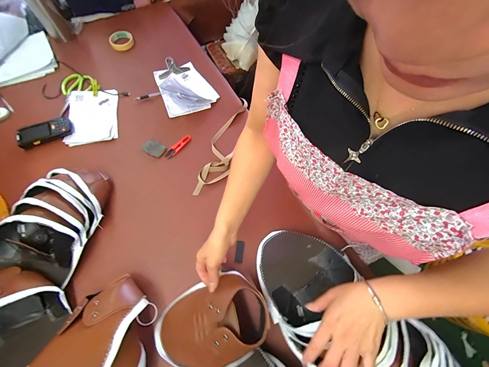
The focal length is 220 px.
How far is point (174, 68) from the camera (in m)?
0.800
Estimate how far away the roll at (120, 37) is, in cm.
87.9
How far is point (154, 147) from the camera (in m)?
0.706
